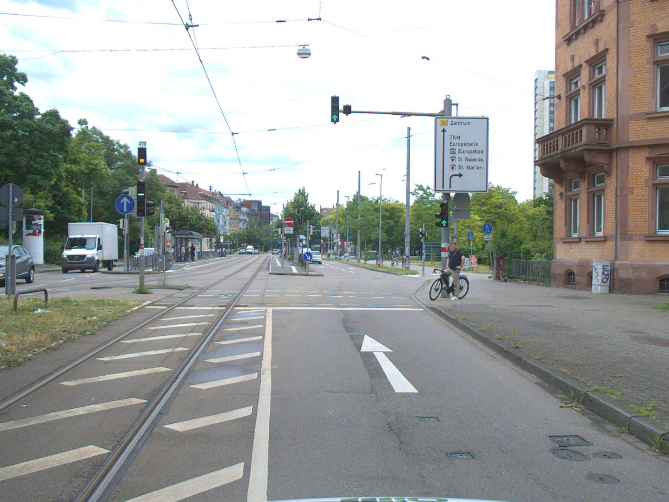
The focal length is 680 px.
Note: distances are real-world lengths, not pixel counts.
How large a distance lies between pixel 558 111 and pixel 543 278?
22.0ft

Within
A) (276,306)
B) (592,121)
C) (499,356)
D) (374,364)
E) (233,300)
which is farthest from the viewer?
(592,121)

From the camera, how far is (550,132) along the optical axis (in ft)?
82.1

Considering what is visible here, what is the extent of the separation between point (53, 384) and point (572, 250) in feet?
71.4

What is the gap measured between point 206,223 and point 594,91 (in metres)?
60.2

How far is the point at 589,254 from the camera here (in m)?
24.0

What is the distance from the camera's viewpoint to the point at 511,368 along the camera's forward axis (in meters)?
8.63

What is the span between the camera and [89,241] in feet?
142

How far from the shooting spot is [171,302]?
59.9 ft

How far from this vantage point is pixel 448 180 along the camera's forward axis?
22.3m

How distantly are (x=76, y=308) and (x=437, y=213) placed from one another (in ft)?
199

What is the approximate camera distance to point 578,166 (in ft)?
79.5

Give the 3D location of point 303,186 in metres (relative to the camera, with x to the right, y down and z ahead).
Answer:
(-2.74, -5.47, 60.21)

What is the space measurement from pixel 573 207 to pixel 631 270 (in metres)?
5.05

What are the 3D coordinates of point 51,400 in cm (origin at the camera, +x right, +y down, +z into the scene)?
(-273, 138, 662)

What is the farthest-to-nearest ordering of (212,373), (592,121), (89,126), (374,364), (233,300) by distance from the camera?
(89,126) → (592,121) → (233,300) → (374,364) → (212,373)

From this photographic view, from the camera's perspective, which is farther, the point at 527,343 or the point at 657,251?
the point at 657,251

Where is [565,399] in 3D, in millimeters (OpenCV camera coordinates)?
(2386, 1468, 6919)

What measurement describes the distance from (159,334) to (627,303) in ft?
37.6

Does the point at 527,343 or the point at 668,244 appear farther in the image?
the point at 668,244

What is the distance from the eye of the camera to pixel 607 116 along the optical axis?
71.6 ft

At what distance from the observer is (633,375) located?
7403mm

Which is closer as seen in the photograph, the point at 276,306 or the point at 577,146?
the point at 276,306
